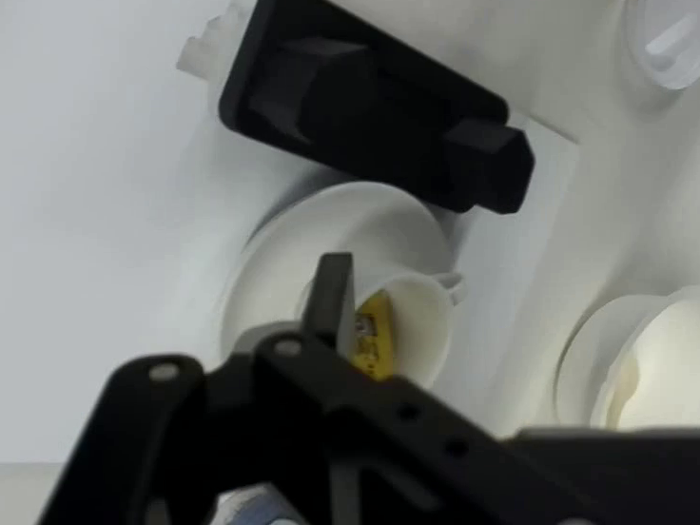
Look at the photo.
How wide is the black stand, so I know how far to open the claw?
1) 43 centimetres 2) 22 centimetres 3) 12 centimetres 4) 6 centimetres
4) 6 centimetres
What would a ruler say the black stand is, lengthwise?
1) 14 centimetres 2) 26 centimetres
1) 14 centimetres
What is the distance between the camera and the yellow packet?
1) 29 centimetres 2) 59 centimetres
1) 29 centimetres
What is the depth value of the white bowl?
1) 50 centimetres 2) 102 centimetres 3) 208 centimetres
1) 50 centimetres
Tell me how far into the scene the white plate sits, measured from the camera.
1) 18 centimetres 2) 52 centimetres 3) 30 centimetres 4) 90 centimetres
3) 30 centimetres
